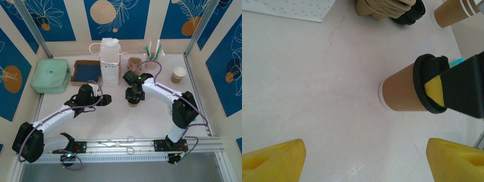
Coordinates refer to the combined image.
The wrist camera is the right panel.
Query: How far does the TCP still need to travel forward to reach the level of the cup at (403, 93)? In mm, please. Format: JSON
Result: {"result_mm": 127}
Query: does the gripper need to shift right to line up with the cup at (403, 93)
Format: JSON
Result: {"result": true}
